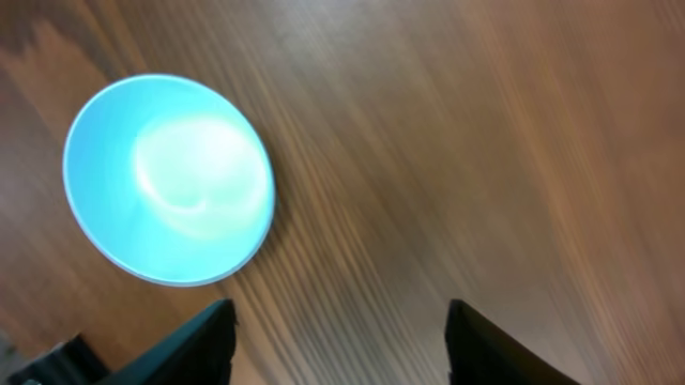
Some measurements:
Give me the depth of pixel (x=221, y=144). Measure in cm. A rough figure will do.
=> 24 centimetres or so.
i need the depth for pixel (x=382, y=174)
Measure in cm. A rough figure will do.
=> Roughly 24 centimetres from the viewpoint.
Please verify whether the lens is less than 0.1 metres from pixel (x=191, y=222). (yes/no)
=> no
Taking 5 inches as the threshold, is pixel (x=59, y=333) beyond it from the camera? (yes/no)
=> yes
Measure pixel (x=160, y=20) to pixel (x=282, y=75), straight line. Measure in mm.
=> approx 87 millimetres
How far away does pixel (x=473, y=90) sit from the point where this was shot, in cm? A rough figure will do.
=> Estimated at 23 centimetres.
